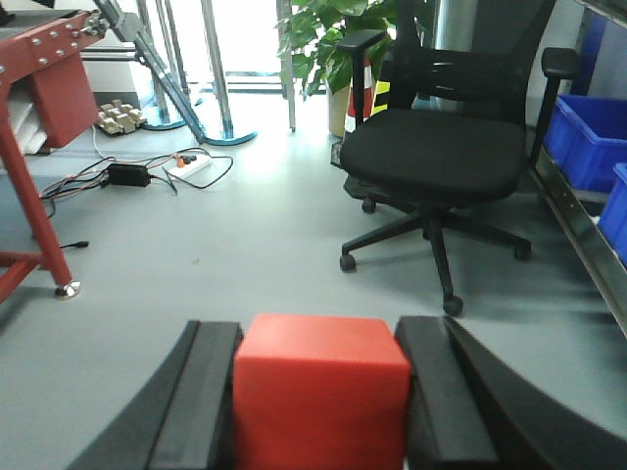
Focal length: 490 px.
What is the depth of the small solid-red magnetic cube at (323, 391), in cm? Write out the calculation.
Actual span ≈ 3.2 cm
Endpoints: (234, 391), (408, 391)
Span in pixels = 408 - 234 = 174 px
Depth = focal length · actual span / span in pixels = 490 · 3.2 / 174 = 9.0 cm
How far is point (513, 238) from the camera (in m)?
1.575
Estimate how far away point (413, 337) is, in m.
0.098
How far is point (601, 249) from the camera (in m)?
1.143
